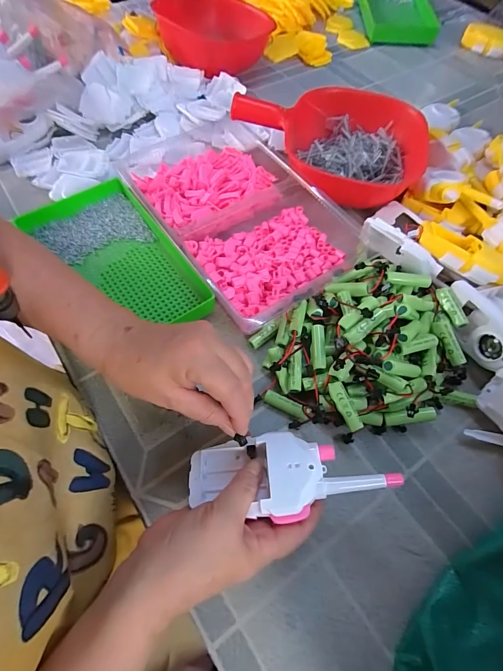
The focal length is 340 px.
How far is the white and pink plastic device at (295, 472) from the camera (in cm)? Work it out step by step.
Edges: (189, 477), (403, 477)
True span ~ 17.6 cm
Span in the image = 403 - 189 = 214 px
Distance from the camera = focal length * true span / span in the image = 340 * 17.6 / 214 = 28.0 cm
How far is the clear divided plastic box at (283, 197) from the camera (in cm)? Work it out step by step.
Edges: (185, 138), (308, 295)
True span ~ 27.7 cm
Span in the image = sqrt((308 - 185)**2 + (295 - 138)**2) = 199 px
Distance from the camera = focal length * true span / span in the image = 340 * 27.7 / 199 = 47.3 cm
